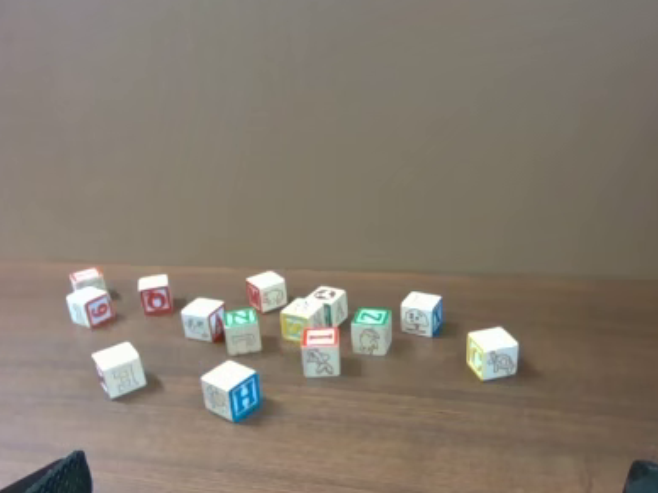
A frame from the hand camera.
- To keep the pale wooden cube near <117, 361> in the shot while discarding one half, left or right, which half goes?
= right
- Panning which way, right or left, would be sensible if you want the pale wooden cube near <117, 361> centred in the shot?
= left
